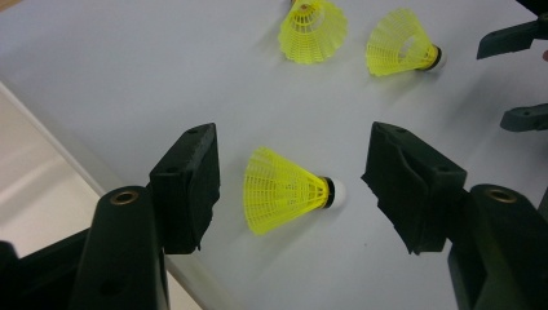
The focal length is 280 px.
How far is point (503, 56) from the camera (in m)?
0.344
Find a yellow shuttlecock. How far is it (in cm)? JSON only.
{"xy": [303, 196], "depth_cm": 21.1}
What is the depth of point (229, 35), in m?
0.289
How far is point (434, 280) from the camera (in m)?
0.240
